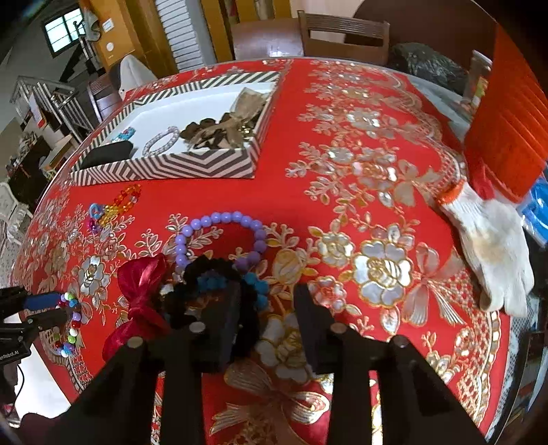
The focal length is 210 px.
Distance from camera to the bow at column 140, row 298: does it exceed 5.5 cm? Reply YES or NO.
YES
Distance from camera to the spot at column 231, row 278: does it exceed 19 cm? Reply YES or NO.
NO
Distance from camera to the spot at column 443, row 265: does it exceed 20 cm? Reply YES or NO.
NO
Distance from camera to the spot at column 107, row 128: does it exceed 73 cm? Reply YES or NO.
NO
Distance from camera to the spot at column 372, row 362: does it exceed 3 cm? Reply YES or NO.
YES
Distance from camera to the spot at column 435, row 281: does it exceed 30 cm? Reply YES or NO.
NO
